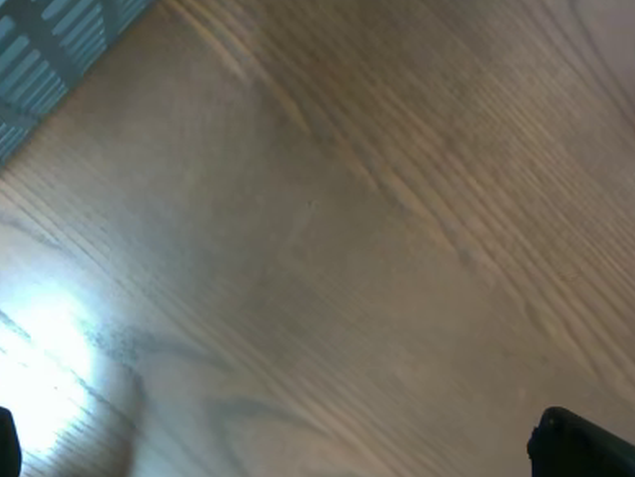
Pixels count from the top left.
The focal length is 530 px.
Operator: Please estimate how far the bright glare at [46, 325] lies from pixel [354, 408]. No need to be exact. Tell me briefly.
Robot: Roughly 25 cm in a straight line.
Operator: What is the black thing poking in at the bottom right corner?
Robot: It looks like the tip of one of the gripper's fingers.
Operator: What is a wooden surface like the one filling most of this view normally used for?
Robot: It is normally used as a flat place to put things down or work on.
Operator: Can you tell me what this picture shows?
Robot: It shows a mostly bare brown wood-grain surface with a bright reflection at the lower left, part of a slotted grey-blue object in the top left corner, and dark gripper tips at the bottom corners.
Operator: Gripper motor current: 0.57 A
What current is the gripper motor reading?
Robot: 0.57 A
